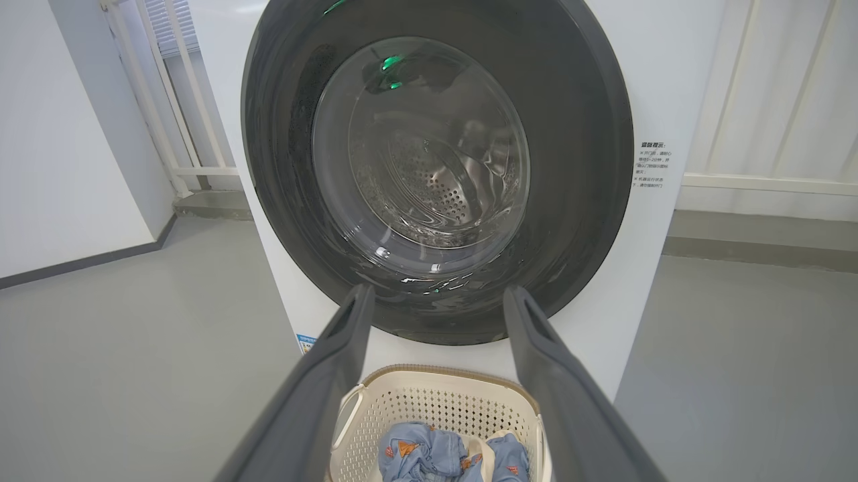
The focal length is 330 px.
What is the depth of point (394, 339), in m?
0.556
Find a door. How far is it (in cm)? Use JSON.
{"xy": [576, 167], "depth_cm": 31.4}
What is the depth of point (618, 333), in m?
0.419
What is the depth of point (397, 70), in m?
0.378
